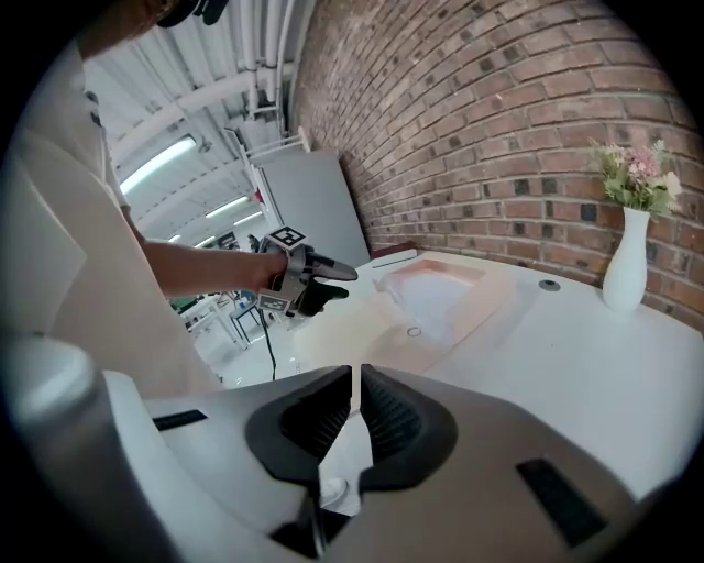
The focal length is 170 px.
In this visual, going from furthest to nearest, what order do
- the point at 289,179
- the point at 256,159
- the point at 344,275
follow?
the point at 256,159, the point at 289,179, the point at 344,275

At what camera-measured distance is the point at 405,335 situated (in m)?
0.365

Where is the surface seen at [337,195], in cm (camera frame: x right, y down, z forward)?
(-12.1, -65.4, 117.2)

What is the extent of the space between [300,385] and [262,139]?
338.8 cm

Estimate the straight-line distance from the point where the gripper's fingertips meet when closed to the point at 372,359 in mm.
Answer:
263

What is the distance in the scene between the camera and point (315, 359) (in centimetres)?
39.3

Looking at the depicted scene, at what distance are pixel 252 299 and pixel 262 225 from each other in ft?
11.169

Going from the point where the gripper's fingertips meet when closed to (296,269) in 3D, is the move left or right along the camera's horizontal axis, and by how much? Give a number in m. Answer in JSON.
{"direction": "left", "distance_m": 0.098}

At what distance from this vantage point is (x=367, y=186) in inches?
41.96

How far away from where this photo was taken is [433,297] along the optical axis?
449 mm

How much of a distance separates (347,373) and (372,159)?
44.38 inches

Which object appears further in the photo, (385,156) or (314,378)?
(385,156)

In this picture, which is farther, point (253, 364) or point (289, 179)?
point (253, 364)

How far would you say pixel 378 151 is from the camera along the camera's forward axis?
0.798 m

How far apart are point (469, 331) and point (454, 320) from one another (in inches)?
2.44

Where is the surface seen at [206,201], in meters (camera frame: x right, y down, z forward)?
(-4.262, -2.323, 3.629)

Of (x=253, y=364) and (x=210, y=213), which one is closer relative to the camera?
(x=253, y=364)

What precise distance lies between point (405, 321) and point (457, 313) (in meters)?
0.146

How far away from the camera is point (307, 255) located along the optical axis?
33.0 cm

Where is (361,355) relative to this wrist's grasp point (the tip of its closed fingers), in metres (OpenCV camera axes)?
(0.025, 0.114, 0.251)

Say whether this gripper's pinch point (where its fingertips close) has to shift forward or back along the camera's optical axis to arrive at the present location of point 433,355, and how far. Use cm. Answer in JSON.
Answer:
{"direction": "forward", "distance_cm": 18.3}

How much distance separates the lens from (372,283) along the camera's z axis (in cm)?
68.5

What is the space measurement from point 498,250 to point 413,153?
1.792 feet

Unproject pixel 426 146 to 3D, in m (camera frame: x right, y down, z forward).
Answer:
(0.301, -0.556, 0.543)

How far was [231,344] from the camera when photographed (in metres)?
2.236

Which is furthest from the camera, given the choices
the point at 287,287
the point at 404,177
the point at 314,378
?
the point at 404,177

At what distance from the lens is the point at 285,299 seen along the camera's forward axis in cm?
27.7
